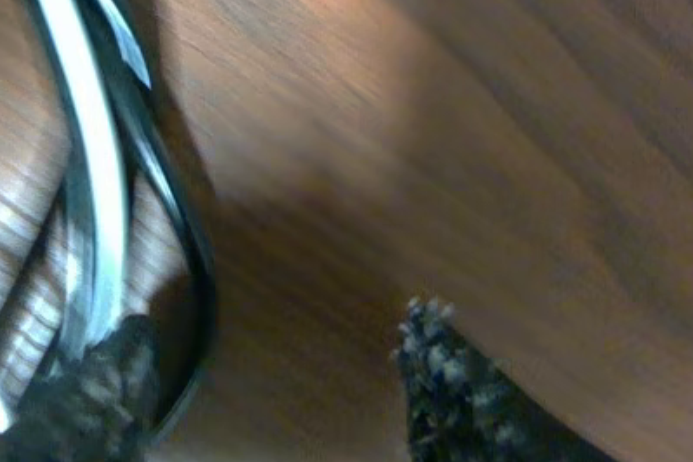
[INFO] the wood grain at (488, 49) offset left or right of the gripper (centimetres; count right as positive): +4
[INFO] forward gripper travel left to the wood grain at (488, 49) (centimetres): 3
